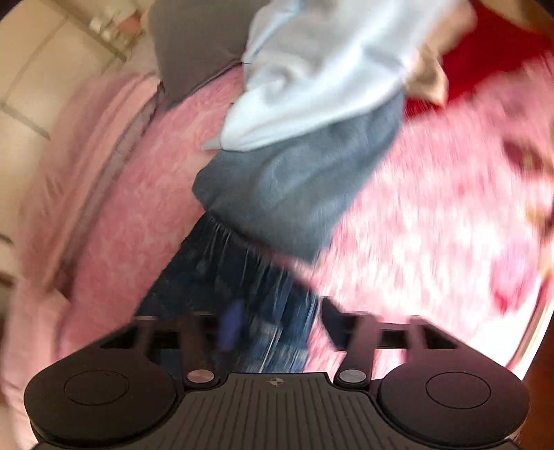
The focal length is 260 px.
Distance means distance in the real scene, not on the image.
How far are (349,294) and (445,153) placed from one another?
13.7cm

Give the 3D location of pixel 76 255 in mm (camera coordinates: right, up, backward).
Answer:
(-437, -33, -441)

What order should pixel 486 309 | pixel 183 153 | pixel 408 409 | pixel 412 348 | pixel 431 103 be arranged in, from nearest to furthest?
pixel 408 409 → pixel 412 348 → pixel 486 309 → pixel 431 103 → pixel 183 153

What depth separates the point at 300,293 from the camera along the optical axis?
0.474 feet

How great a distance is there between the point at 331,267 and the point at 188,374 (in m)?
0.151

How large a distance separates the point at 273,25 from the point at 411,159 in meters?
0.227

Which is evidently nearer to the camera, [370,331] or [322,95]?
[370,331]

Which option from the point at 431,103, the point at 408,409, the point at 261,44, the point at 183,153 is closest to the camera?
the point at 408,409

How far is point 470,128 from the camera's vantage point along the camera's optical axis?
0.525 ft

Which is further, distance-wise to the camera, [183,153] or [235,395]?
[183,153]

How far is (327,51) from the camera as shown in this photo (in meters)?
0.181

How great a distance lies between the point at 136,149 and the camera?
0.452 m

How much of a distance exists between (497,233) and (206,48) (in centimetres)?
59.8

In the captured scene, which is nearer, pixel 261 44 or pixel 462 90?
pixel 462 90

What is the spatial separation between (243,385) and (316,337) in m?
0.127

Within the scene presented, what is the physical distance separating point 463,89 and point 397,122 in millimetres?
84

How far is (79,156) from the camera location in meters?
0.471

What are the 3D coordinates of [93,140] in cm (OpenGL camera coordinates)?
(-44.8, 24.5, -48.1)

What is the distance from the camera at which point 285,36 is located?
219mm

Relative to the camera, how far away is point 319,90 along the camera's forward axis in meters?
0.194

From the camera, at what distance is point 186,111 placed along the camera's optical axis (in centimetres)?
40.2

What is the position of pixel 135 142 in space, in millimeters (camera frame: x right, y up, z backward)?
(-302, 210, -466)

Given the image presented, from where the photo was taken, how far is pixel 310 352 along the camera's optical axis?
172 mm
